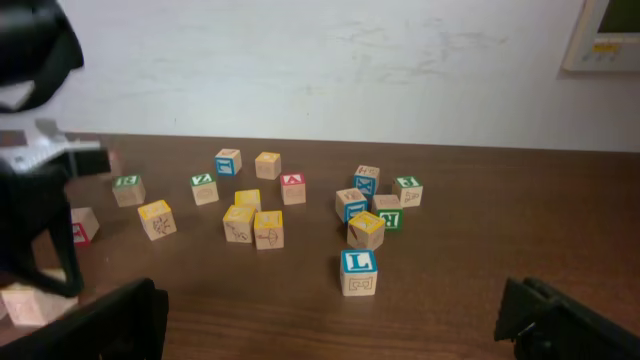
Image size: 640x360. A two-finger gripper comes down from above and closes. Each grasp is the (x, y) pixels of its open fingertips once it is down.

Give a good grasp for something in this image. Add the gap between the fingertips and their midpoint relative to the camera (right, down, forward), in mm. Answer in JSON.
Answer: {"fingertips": [[329, 279], [384, 278]], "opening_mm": 54, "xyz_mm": [38, 97, 315]}

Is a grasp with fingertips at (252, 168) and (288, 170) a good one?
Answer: Yes

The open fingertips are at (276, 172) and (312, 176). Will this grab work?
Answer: No

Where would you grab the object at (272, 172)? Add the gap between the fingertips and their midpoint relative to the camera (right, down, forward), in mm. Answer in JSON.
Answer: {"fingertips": [[248, 173], [289, 168]], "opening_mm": 64, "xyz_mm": [-75, -12, 509]}

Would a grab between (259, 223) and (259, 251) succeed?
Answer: No

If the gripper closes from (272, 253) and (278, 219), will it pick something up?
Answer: Yes

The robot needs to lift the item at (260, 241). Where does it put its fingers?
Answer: [[253, 251], [287, 223]]

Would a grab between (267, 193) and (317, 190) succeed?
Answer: Yes

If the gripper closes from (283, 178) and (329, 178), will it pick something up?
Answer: No

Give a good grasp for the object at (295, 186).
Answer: [[265, 195], [320, 193]]

